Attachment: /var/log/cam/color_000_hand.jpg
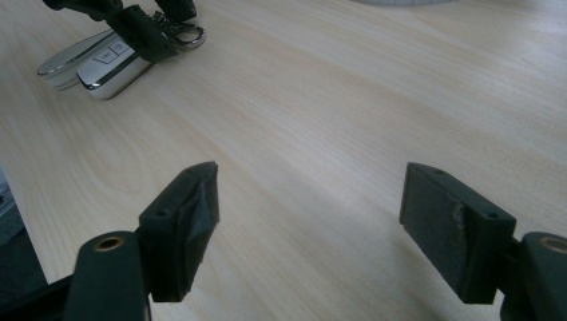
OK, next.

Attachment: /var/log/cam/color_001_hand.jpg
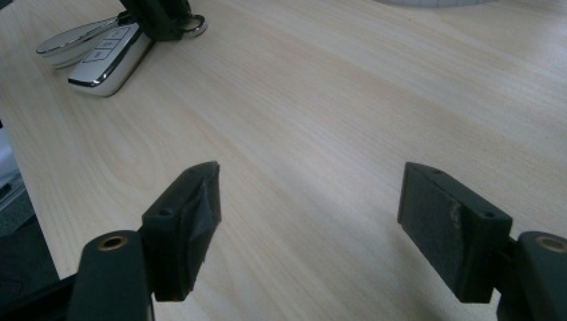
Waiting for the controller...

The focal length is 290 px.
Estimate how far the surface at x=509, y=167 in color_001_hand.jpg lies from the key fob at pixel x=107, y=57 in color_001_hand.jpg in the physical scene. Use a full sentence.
Measured in 3D, the distance from the key fob at pixel x=107, y=57 in color_001_hand.jpg to the surface at x=509, y=167 in color_001_hand.jpg is 25.4 centimeters.
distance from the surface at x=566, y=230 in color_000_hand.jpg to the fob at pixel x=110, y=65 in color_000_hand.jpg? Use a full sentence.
The distance separating the surface at x=566, y=230 in color_000_hand.jpg and the fob at pixel x=110, y=65 in color_000_hand.jpg is roughly 26.3 centimeters.
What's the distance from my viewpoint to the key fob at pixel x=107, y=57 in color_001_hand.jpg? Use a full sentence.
Relative to the camera, the key fob at pixel x=107, y=57 in color_001_hand.jpg sits at a depth of 21.1 centimeters.
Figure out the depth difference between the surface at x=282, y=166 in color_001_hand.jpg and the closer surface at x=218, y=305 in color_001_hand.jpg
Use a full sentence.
The depth of the surface at x=282, y=166 in color_001_hand.jpg minus the depth of the surface at x=218, y=305 in color_001_hand.jpg comes out to 2.5 centimeters.
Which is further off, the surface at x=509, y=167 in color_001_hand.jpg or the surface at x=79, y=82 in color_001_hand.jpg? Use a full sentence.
Depth comparison of the surface at x=509, y=167 in color_001_hand.jpg and the surface at x=79, y=82 in color_001_hand.jpg: the farther is the surface at x=79, y=82 in color_001_hand.jpg.
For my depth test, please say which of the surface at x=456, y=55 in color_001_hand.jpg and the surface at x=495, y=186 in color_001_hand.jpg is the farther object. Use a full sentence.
Comparing how far the surface at x=456, y=55 in color_001_hand.jpg and the surface at x=495, y=186 in color_001_hand.jpg are from the camera, the farther is the surface at x=456, y=55 in color_001_hand.jpg.
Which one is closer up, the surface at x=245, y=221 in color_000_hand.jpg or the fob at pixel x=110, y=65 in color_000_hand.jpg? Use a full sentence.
When the surface at x=245, y=221 in color_000_hand.jpg and the fob at pixel x=110, y=65 in color_000_hand.jpg are compared by distance to the camera, the closer is the surface at x=245, y=221 in color_000_hand.jpg.
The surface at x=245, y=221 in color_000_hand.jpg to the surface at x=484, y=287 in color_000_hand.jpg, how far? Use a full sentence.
The distance of the surface at x=245, y=221 in color_000_hand.jpg from the surface at x=484, y=287 in color_000_hand.jpg is about 9.8 centimeters.
